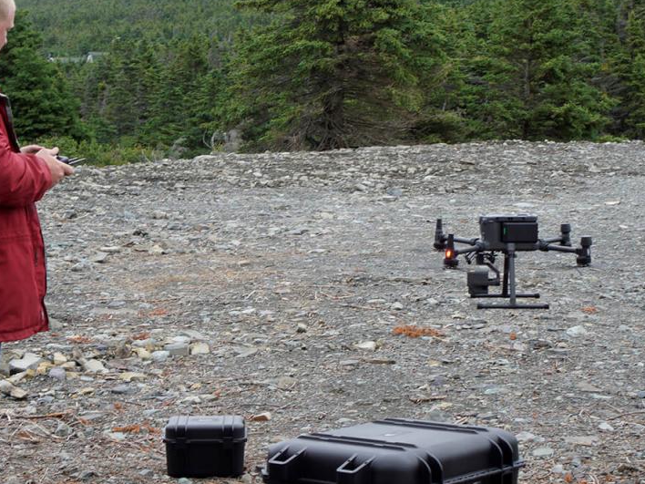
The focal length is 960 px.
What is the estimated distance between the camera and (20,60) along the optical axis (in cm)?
3724

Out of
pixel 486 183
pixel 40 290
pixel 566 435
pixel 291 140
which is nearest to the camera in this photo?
pixel 40 290

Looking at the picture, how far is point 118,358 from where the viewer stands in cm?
629

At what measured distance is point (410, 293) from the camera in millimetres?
8101

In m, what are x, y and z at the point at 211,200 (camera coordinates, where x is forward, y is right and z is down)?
(13.29, -1.52, -0.56)

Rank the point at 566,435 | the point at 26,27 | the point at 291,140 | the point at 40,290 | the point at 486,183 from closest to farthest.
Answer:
the point at 40,290 → the point at 566,435 → the point at 486,183 → the point at 291,140 → the point at 26,27

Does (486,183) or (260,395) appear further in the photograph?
(486,183)

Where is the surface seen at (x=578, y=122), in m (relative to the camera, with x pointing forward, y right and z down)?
(35.56, 9.44, -4.39)

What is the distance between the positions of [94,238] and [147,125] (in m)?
65.2

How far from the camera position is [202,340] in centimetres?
676

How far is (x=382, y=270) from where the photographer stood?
9126mm

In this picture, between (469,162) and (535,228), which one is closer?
(535,228)

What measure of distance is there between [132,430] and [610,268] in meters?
5.74

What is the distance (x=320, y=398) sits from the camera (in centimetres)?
546

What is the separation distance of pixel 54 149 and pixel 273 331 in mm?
3717

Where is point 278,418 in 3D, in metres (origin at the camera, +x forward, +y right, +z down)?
(5.13, -0.24, 0.95)

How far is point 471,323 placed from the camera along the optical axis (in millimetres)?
7087

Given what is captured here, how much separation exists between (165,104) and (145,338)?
7004 cm

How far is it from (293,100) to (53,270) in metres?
15.3

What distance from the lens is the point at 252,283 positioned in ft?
28.2

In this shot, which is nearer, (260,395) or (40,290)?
(40,290)

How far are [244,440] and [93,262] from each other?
5.87 metres

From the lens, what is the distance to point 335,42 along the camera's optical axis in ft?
77.2
